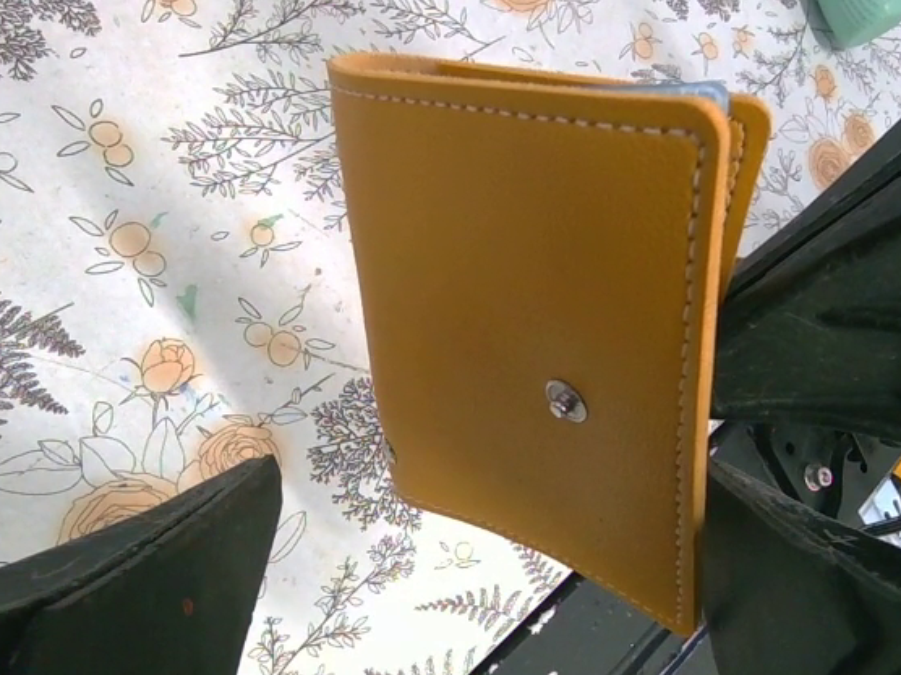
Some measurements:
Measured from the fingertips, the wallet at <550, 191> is 7.2 cm away.
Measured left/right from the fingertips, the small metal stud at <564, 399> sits 1.4 cm right.
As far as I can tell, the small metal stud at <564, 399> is 11.8 cm from the camera.
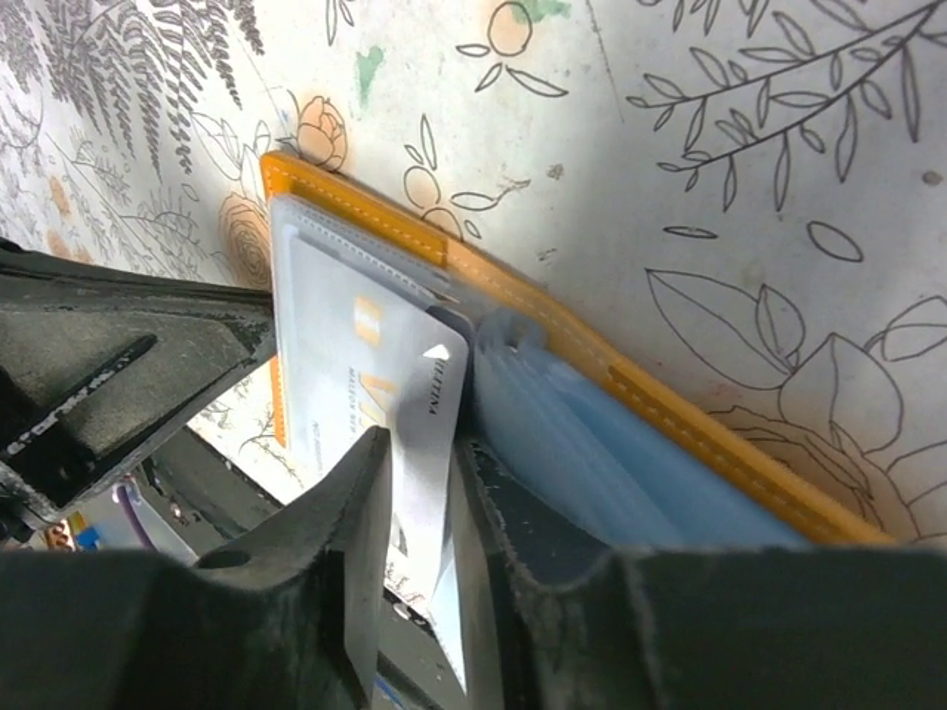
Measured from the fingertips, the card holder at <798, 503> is 7.9 cm away.
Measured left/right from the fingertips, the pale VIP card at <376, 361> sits 1.0 cm left.
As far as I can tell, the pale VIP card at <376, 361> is 14.8 cm from the camera.
